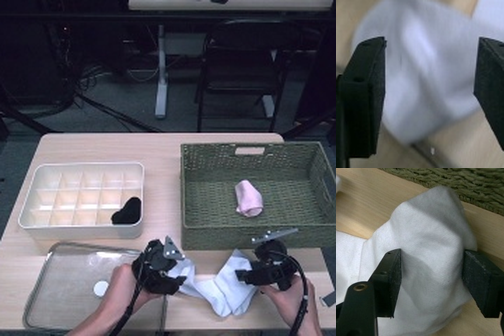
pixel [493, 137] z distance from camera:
154 millimeters
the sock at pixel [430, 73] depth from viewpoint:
151 millimeters
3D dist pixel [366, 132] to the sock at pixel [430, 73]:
77 millimeters
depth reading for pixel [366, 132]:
80 millimeters
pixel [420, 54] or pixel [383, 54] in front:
Pixel [383, 54]
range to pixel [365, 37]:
158 millimeters
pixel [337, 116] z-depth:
68 millimeters
